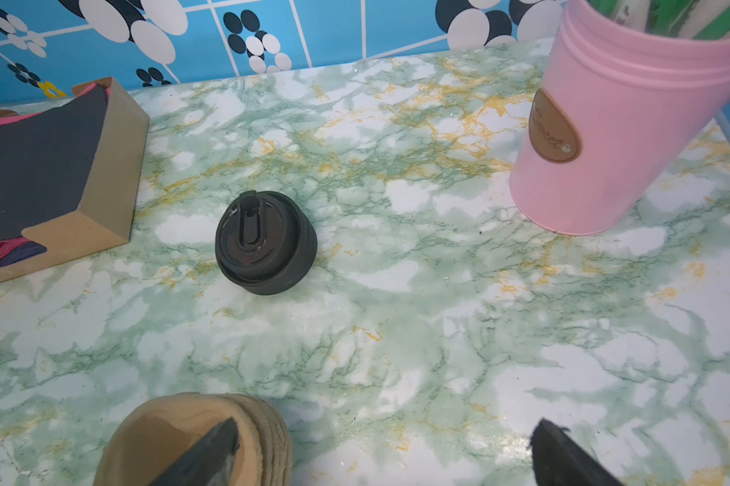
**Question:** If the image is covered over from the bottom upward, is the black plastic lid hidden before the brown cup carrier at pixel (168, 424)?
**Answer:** no

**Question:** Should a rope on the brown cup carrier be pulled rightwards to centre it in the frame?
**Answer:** yes

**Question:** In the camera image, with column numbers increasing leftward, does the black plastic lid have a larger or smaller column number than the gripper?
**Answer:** larger

